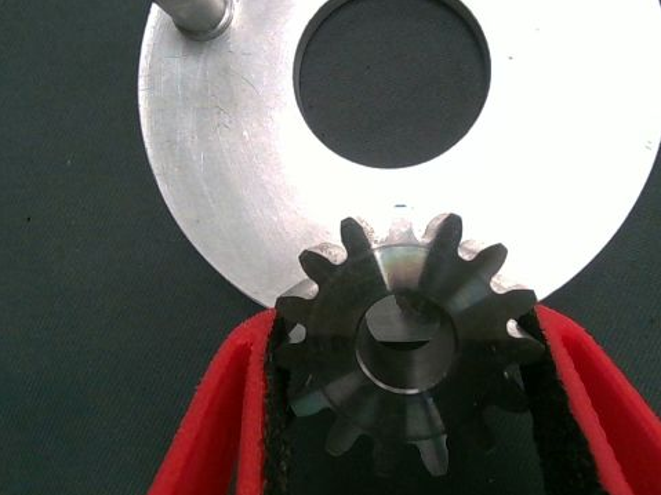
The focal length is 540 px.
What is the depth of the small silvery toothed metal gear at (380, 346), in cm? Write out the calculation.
Physical size ≈ 4.0 cm
Opposite edges: (277, 351), (535, 341)
Apparent size = √((535 - 277)² + (351 - 341)²) = 258 px
Distance from the camera = focal length · physical size / apparent size = 540 · 4.0 / 258 = 8.4 cm
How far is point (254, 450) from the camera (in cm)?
6.5
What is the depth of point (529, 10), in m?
0.132
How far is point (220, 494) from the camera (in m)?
0.073
